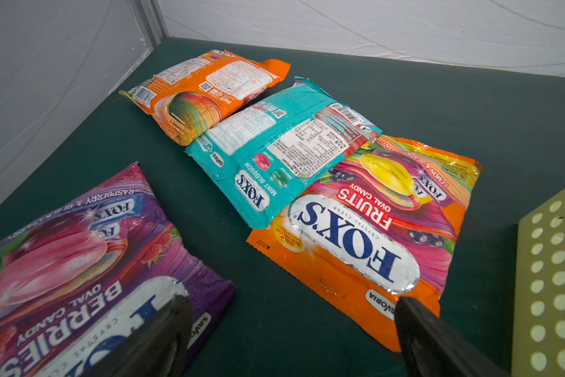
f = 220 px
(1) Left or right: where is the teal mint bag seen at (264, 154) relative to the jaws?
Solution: It's left for the teal mint bag seen at (264, 154).
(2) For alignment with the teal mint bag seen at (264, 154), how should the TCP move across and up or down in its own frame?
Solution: To center the teal mint bag seen at (264, 154) on the tool axis, the gripper moves 26 millimetres left and 26 millimetres up.
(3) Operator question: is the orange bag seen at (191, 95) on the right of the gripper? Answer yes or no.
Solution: no
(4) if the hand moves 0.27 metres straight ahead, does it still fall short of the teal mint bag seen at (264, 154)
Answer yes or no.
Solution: no
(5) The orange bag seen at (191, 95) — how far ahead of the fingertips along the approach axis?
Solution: 197 millimetres ahead.
